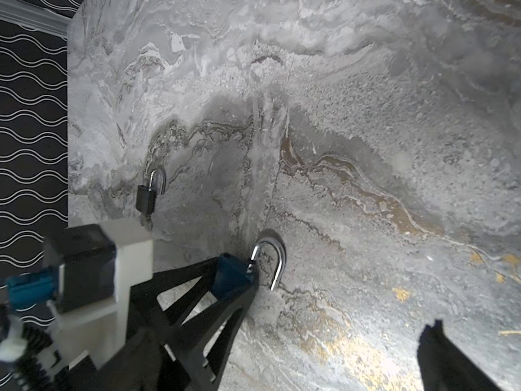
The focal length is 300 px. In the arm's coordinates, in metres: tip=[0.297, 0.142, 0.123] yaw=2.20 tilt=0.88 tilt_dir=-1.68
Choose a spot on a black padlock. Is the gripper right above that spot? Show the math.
Black padlock: pixel (146, 197)
Where the gripper would land: (412, 277)
Offset right in the picture ≈ -0.324 m
Offset up in the picture ≈ 0.046 m
Picture right, in the arm's axes = (cos(yaw), sin(yaw)) = (cos(2.20), sin(2.20)) = (-0.589, 0.808)
Picture up, in the arm's axes = (-sin(yaw), cos(yaw)) = (-0.808, -0.589)
Move = offset right × picture right + offset up × picture up = -0.324 × (-0.589, 0.808) + 0.046 × (-0.808, -0.589) = (0.154, -0.289) m
Goal = tip + move = (0.297, 0.142) + (0.154, -0.289) = (0.451, -0.147) m
Distance to move = √(0.154² + (-0.289)²) = 0.327 m
Lined up (within 0.02 m)? 0.327 ≥ 0.02, so no
